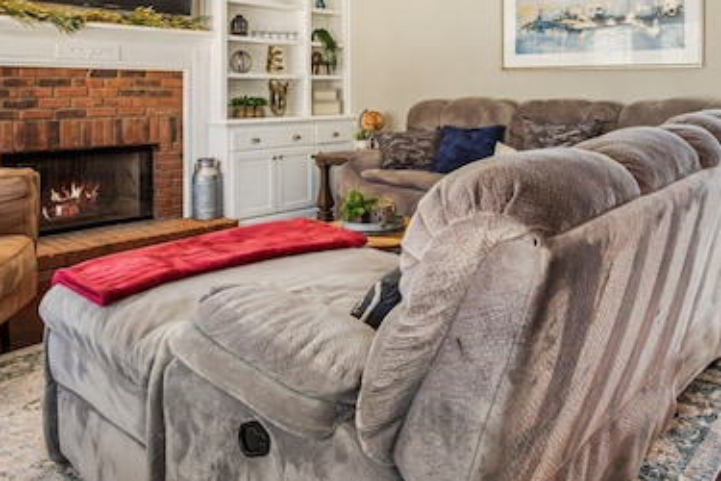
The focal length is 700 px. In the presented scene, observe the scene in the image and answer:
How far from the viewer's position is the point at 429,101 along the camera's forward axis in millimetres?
5434

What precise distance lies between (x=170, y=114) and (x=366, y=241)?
3144 millimetres

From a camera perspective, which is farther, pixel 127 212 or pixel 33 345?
pixel 127 212

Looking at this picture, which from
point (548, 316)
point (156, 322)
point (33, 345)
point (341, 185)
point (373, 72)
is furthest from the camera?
point (373, 72)

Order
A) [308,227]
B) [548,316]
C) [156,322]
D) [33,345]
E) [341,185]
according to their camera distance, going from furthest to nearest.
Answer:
1. [341,185]
2. [33,345]
3. [308,227]
4. [156,322]
5. [548,316]

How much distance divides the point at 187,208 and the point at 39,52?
1.49m

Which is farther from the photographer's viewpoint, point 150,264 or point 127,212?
point 127,212

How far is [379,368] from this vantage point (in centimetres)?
111

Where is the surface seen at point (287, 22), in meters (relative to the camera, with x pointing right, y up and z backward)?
(-0.62, 1.87, -6.03)

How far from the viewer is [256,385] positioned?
134cm

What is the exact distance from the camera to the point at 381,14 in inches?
233

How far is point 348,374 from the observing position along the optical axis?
1.22 metres

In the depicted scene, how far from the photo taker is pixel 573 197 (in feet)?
3.30

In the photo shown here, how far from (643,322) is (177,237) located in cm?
410

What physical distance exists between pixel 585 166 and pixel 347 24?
18.0 feet

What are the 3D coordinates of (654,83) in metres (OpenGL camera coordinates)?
(1.90, 1.01, -4.28)

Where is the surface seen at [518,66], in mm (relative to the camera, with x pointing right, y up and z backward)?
(1158, 1279, -4993)

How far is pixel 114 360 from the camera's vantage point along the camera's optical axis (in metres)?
1.82

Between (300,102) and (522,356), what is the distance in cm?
533

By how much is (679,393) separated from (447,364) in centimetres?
163

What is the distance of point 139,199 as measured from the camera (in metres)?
5.56

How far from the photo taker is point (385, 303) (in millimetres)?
1404

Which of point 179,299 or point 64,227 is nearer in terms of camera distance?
point 179,299
